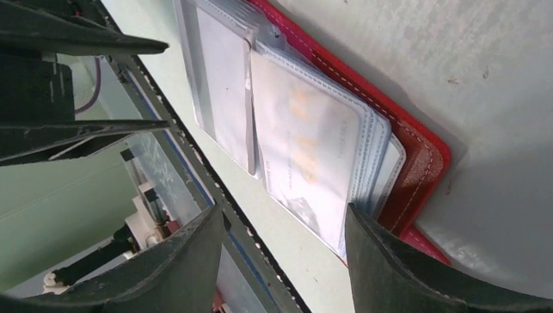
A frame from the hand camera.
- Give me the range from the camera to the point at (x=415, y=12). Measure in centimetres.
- 9.3 centimetres
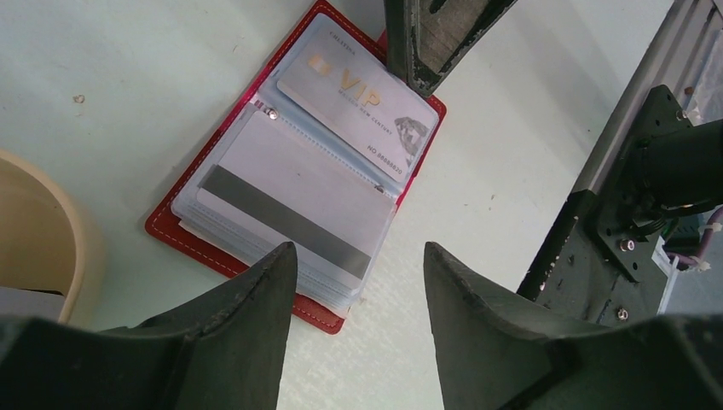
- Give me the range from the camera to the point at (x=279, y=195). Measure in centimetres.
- 17.1 centimetres
